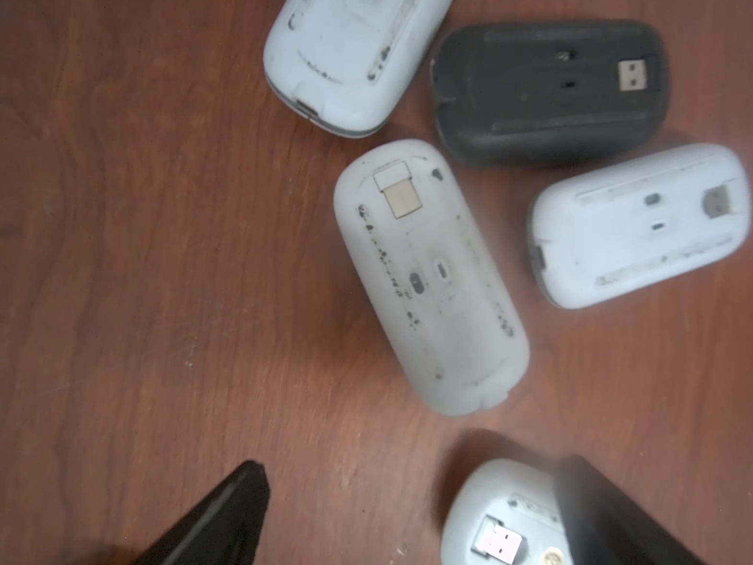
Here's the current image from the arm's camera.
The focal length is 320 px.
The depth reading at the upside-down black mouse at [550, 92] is thirteen centimetres.
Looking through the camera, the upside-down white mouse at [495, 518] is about fourteen centimetres away.
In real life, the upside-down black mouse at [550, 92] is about eleven centimetres long.
